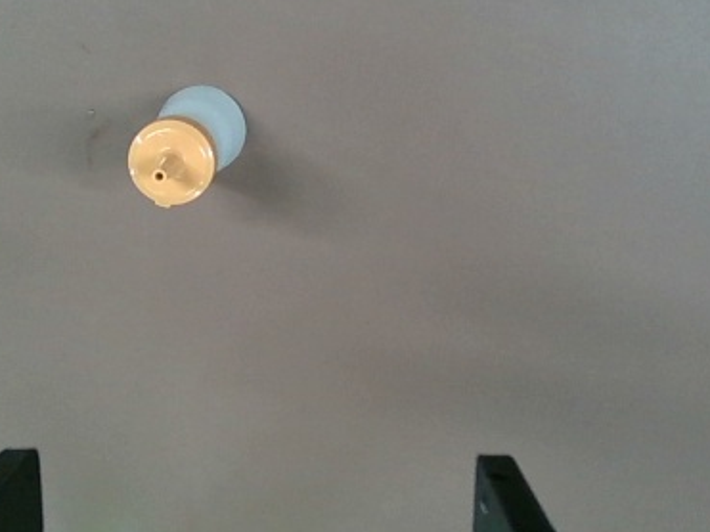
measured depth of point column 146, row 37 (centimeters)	56.9
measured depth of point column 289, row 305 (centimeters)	64.5
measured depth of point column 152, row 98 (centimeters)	58.5
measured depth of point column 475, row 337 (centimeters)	66.1
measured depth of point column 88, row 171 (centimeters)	60.1
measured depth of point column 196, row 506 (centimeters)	70.3
